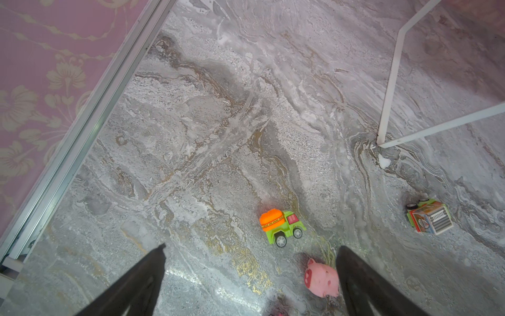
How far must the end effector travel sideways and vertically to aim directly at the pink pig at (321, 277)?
I'd say 8.2 cm right and 12.1 cm down.

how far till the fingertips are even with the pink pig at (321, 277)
6.0 cm along the approach axis.

